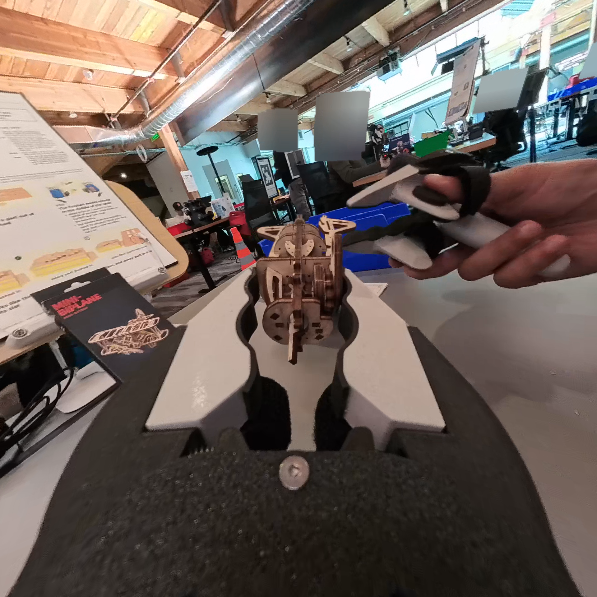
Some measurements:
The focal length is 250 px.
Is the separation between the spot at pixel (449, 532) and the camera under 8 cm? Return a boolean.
true

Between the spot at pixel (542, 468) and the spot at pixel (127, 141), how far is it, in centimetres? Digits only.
675.2

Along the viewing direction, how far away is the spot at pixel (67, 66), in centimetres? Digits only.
367.4

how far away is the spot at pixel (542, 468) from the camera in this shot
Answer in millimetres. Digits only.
143

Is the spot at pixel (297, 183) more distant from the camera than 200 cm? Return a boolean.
true

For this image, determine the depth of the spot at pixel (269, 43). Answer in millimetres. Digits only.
3672

